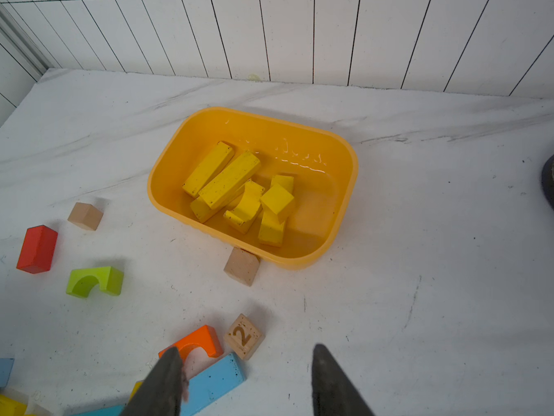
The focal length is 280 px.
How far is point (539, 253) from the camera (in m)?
0.289
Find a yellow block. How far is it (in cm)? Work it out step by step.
Pixel: (220, 156)
Edges: (187, 192), (229, 146)
Span in pixels = √((229 - 187)² + (192 - 146)²) = 62 px
Actual span ≈ 9.2 cm
Depth = focal length × actual span / span in pixels = 280 × 9.2 / 62 = 41.5 cm
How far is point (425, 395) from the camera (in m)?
0.258
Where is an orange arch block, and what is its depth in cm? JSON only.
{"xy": [203, 339], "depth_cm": 29.3}
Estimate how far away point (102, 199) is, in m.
0.452
